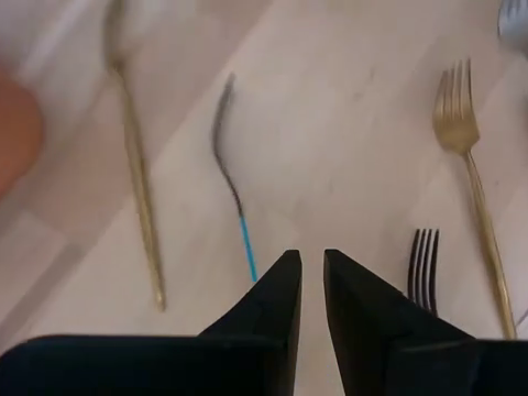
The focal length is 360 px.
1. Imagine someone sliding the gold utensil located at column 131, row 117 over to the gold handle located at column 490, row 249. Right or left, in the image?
Right.
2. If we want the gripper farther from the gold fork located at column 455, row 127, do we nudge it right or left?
Left.
